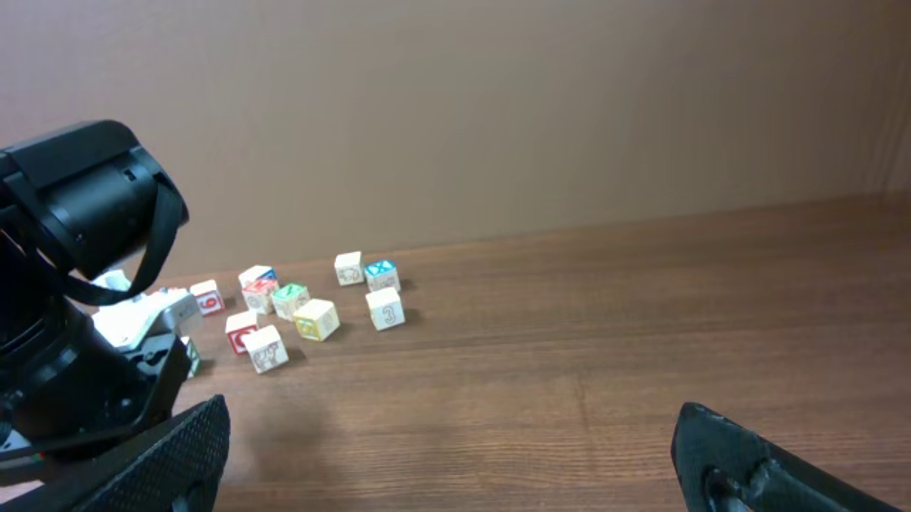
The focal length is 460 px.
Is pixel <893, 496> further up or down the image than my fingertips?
down
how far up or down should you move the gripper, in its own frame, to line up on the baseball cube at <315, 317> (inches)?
down 6.9 inches
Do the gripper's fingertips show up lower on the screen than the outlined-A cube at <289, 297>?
yes
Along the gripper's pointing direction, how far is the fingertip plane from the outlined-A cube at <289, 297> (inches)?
14.4 inches
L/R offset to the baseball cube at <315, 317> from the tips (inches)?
left 5.4 inches
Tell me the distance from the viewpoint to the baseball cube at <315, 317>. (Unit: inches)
18.1 inches
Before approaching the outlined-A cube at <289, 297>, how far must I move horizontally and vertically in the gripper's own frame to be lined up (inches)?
left 7.0 inches and down 7.1 inches
